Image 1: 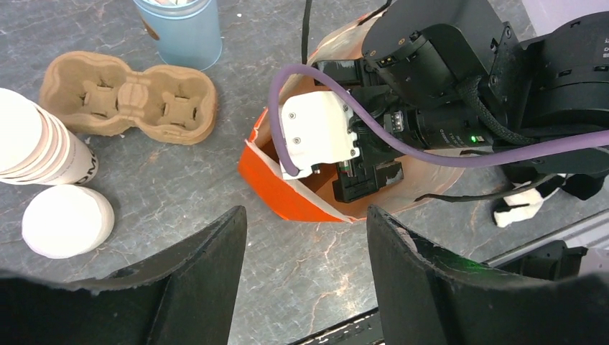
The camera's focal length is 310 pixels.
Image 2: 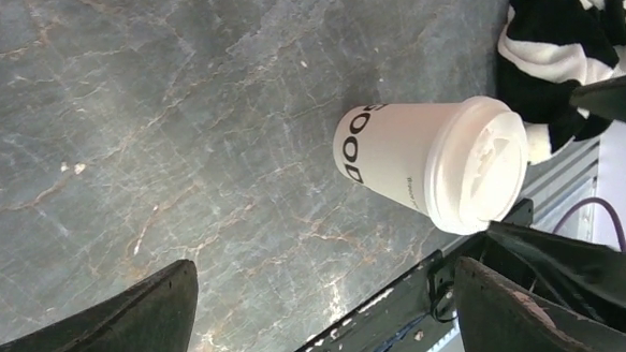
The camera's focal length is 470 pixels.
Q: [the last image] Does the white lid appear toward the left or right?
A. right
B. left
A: A
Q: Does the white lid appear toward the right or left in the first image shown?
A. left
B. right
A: A
